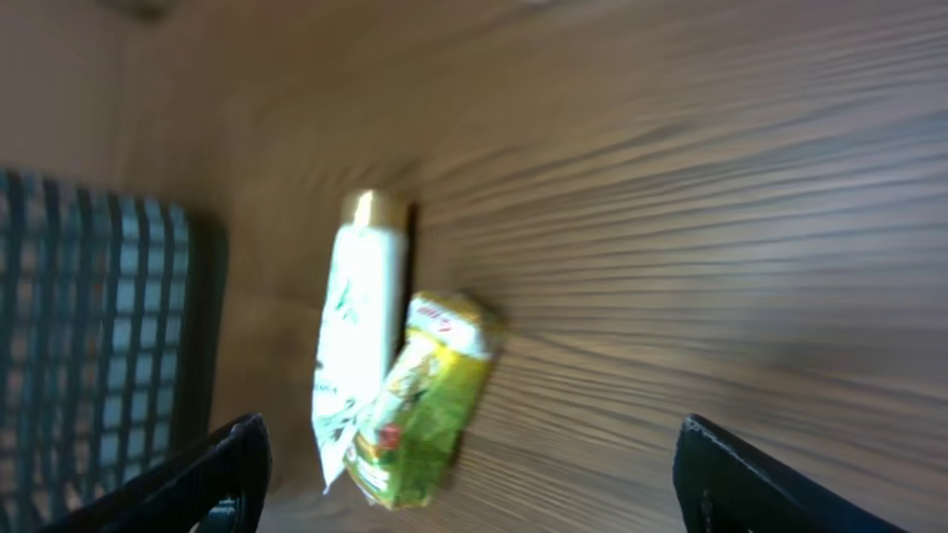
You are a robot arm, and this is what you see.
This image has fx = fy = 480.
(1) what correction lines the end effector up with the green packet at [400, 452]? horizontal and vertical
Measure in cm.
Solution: You'd go 4.2 cm left and 14.8 cm down.
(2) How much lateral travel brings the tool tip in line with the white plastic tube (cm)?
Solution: 7.6 cm left.
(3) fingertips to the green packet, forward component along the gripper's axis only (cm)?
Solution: About 14.1 cm along the axis.
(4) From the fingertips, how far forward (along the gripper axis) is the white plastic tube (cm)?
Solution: Looks like 21.1 cm.
